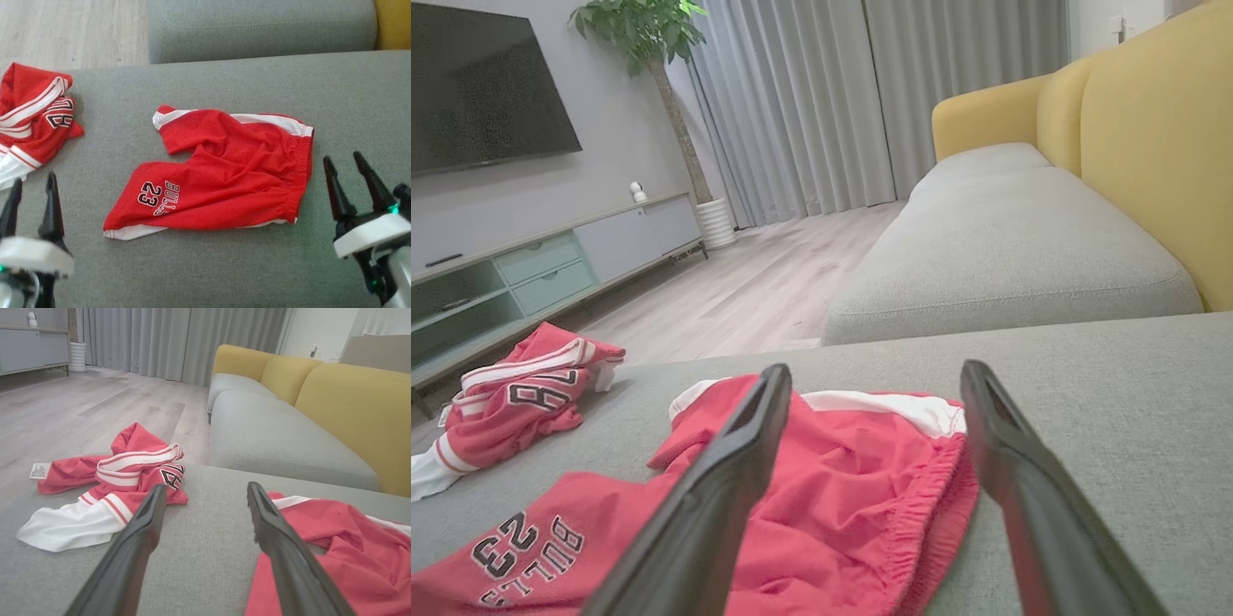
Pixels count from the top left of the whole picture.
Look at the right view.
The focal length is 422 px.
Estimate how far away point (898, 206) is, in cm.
347.4
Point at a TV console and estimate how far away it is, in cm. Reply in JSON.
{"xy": [493, 283], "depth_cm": 188.2}
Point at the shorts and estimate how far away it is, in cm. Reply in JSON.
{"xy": [835, 504], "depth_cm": 22.5}
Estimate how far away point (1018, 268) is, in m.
0.65
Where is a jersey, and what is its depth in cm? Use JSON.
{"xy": [508, 403], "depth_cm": 40.6}
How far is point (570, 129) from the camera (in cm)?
249.5
